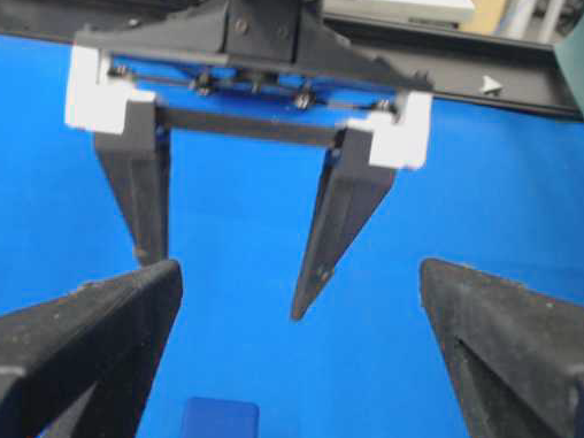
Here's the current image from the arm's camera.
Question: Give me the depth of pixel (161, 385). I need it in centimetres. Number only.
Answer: 46

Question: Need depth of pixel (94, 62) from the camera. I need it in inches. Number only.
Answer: 11

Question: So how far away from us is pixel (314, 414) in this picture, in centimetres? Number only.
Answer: 46

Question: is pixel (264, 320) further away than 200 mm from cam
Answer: Yes.

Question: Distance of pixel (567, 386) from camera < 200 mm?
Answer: Yes.

